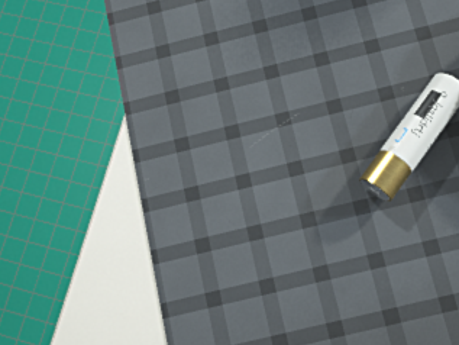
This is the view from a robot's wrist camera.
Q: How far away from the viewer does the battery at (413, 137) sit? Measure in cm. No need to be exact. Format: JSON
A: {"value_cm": 26}
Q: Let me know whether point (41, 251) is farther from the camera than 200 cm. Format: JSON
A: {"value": false}
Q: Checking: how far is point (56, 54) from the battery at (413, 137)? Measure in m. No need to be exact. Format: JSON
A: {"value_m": 1.10}
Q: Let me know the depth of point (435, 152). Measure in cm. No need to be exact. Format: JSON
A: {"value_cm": 27}
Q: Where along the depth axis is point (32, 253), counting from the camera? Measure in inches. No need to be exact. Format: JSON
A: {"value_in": 45}
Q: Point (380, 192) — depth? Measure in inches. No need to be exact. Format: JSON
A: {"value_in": 10}
